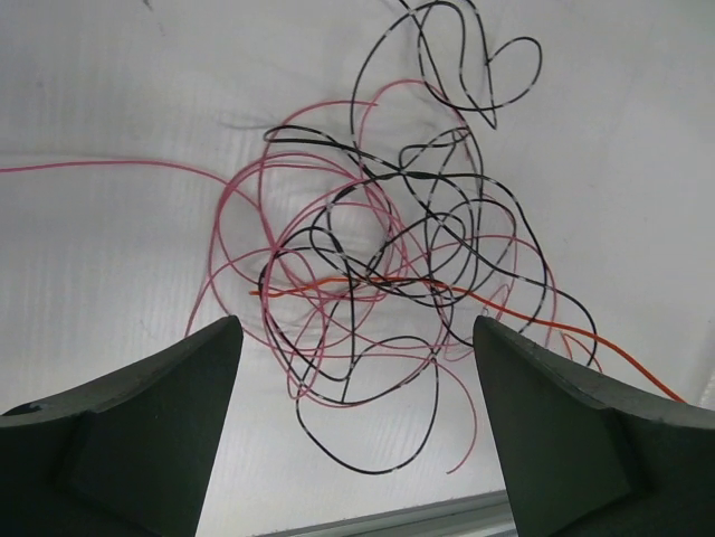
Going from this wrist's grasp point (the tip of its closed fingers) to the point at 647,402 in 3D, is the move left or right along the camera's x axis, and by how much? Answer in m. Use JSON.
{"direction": "right", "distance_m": 0.055}

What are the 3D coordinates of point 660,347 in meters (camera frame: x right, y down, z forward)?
(0.317, 0.065, 0.425)

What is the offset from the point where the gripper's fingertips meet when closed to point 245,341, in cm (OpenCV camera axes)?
(-5.2, 1.5, 8.3)

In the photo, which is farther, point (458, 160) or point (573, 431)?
point (458, 160)

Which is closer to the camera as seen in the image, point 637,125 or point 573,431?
point 573,431

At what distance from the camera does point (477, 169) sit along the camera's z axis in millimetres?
264

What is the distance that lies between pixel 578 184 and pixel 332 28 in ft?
0.690

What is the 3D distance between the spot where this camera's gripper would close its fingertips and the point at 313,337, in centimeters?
10.2

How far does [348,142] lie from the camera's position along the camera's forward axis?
0.223 meters

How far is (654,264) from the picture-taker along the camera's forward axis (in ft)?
1.248

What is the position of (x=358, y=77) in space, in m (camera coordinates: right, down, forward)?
(0.006, -0.101, 0.214)

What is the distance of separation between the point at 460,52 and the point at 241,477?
0.895ft

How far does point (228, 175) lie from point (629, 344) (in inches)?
15.47

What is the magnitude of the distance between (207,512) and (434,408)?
0.162 metres

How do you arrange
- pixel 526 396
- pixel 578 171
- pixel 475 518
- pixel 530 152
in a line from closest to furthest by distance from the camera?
pixel 526 396 → pixel 530 152 → pixel 578 171 → pixel 475 518

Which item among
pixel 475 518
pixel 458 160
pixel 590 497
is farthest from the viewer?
pixel 475 518

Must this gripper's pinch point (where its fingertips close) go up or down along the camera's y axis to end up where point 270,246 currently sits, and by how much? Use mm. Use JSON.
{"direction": "up", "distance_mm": 35}

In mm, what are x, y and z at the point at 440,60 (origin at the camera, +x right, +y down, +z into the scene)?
(51, -119, 231)

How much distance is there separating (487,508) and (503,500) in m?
0.019

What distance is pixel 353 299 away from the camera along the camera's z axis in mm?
254

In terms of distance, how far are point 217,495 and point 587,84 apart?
35.0cm

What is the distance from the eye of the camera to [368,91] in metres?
0.219

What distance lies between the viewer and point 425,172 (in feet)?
0.816

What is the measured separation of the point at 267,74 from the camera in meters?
0.196

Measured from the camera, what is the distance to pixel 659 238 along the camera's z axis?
0.372 metres

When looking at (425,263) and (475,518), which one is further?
(475,518)

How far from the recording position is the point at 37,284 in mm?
182
